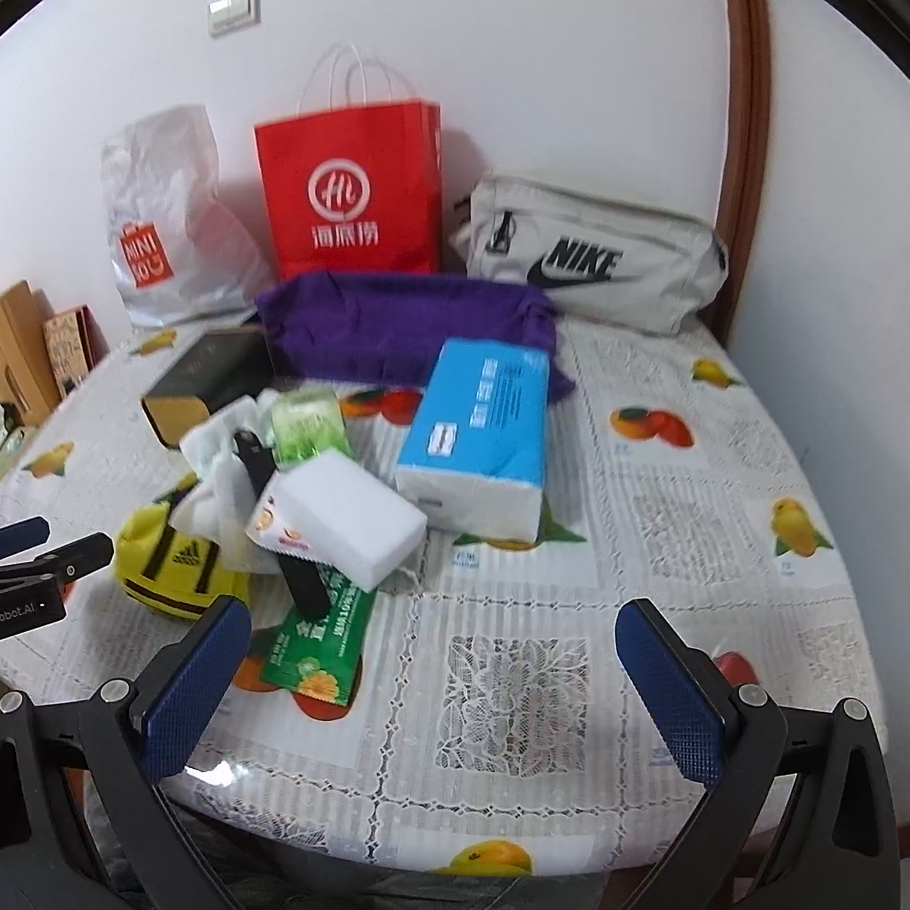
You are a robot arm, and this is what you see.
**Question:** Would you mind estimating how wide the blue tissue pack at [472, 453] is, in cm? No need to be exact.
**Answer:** 8 centimeters.

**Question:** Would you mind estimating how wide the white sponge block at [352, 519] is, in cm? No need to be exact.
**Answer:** 6 centimeters.

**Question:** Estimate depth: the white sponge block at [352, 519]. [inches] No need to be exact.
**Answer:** 9 inches.

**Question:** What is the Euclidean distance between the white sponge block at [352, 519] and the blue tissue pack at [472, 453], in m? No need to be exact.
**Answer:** 0.08 meters.

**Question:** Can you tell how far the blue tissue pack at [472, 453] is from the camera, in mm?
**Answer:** 252 millimeters.

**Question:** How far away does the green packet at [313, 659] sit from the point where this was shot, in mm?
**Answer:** 217 millimeters.

